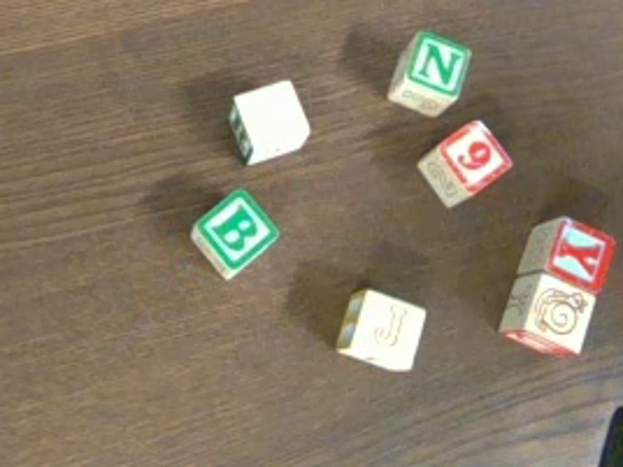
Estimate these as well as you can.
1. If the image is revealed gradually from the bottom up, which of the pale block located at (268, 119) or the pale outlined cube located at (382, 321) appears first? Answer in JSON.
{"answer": "the pale outlined cube"}
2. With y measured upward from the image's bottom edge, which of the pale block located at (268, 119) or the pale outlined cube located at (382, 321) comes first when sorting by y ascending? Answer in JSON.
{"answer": "the pale outlined cube"}
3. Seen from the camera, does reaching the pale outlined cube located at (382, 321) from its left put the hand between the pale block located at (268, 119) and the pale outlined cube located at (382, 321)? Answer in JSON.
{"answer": "yes"}
